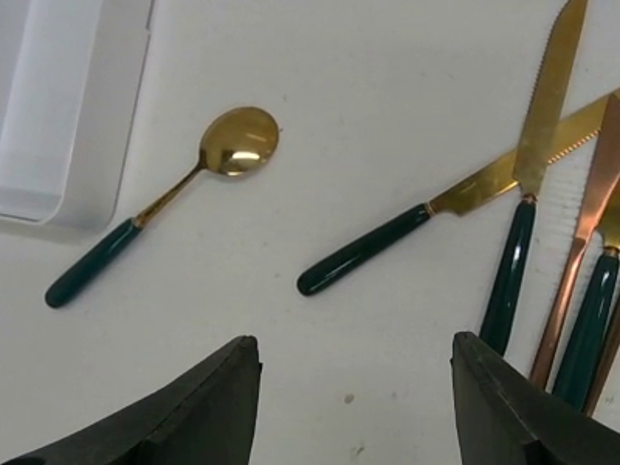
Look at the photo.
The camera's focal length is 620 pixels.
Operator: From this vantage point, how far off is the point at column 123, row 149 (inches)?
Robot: 15.7 in from the camera.
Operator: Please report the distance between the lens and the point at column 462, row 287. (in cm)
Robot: About 30.3 cm from the camera.
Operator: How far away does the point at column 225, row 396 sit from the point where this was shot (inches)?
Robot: That's 4.5 in.
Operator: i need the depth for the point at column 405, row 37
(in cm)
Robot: It's 33.7 cm away.
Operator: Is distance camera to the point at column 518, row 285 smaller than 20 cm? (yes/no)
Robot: no
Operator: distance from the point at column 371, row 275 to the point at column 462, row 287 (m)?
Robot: I'd say 0.049 m.
